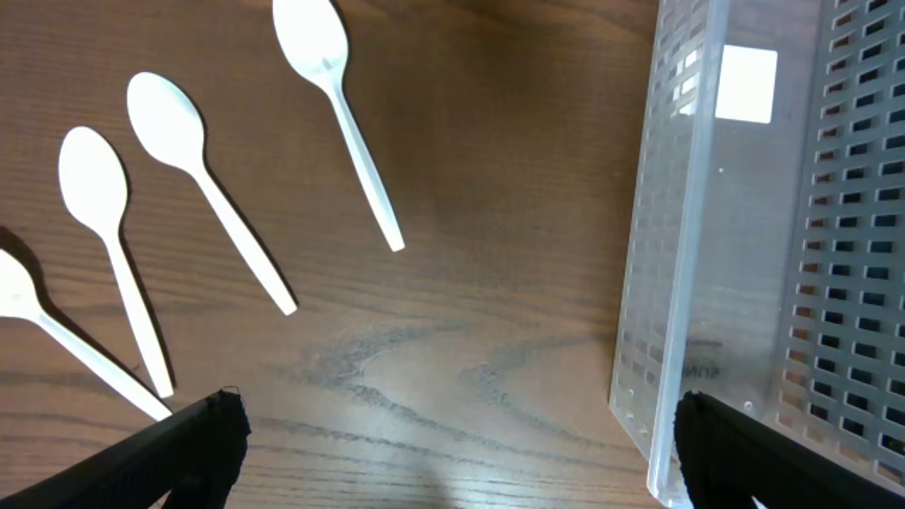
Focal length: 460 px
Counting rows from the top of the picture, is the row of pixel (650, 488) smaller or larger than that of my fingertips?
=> The row number is larger for pixel (650, 488).
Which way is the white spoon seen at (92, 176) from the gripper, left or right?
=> Left, as far as I can tell.
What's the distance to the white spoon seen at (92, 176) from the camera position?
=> I'd estimate 27.1 cm.
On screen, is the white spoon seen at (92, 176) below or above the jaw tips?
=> In the camera image, the white spoon seen at (92, 176) is above the jaw tips.
